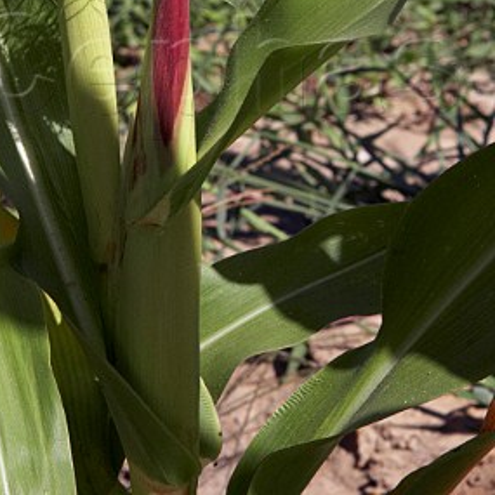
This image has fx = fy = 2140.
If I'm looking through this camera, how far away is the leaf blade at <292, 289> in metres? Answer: 1.118
